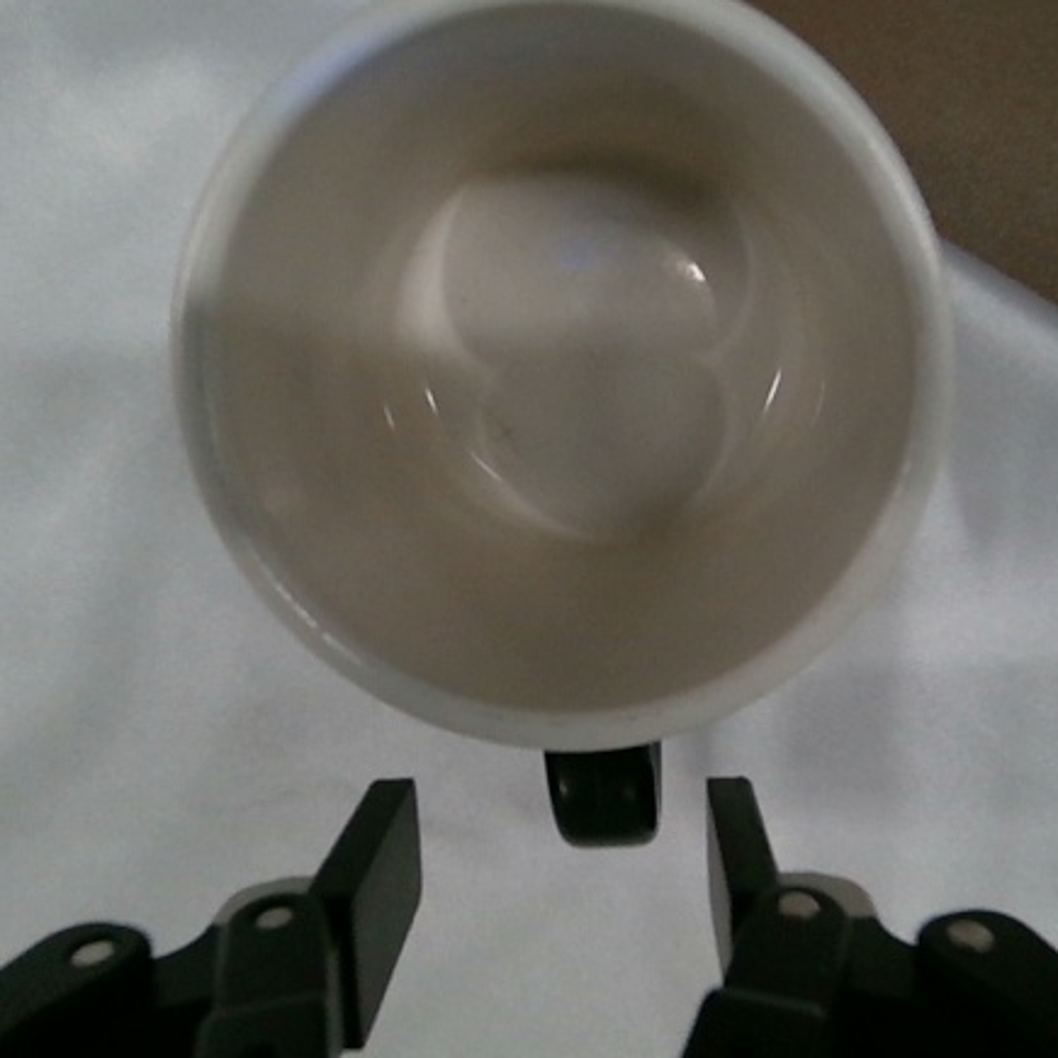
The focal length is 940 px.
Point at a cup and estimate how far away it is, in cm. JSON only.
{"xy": [560, 310], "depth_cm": 19.4}
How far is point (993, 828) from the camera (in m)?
0.212
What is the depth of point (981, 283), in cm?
19.1
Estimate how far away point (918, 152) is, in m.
0.190
